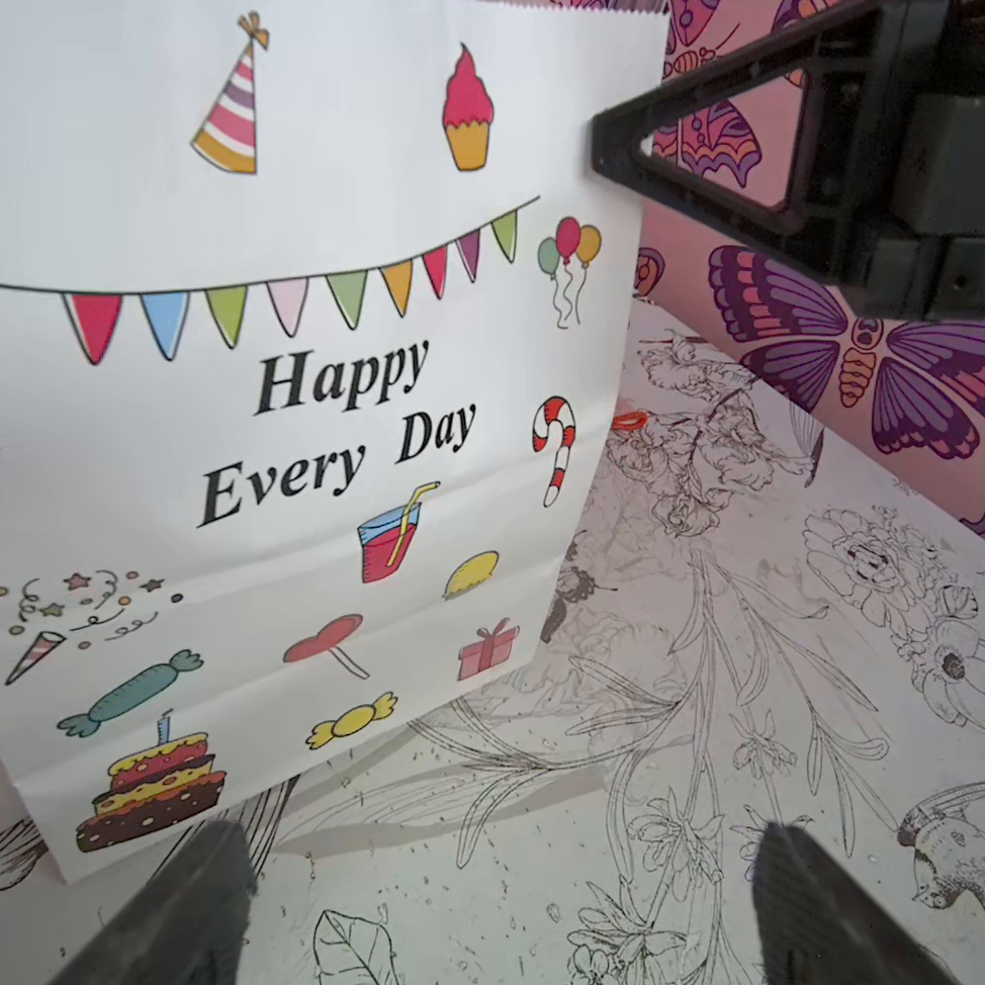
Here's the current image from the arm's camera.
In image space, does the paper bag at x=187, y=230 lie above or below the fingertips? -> above
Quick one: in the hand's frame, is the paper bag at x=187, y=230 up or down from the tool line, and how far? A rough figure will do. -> 7 centimeters up
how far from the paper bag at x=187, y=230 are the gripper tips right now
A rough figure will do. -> 13 centimeters
